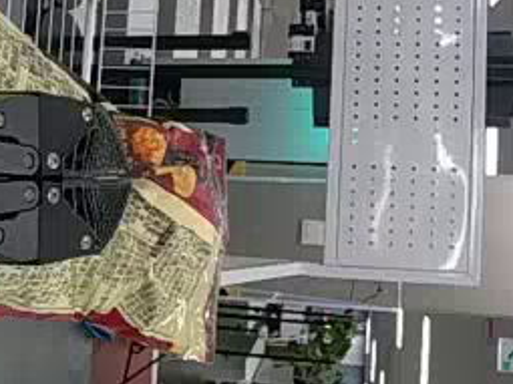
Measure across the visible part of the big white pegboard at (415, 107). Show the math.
Actual size ≈ 19.4 cm
Edge pixels: (333, 104), (484, 110)
Apparent size = √((484 − 333)² + (110 − 104)²) = 151 px
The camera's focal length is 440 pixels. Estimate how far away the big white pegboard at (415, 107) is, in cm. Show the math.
Depth = focal length × actual size / apparent size = 440 × 19.4 / 151 = 56.5 cm
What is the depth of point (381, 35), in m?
0.588
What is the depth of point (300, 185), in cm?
218.7
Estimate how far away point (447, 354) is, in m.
3.050
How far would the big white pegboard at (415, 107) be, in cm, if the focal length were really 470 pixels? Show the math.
Depth = focal length × actual size / apparent size = 470 × 19.4 / 151 = 60.4 cm
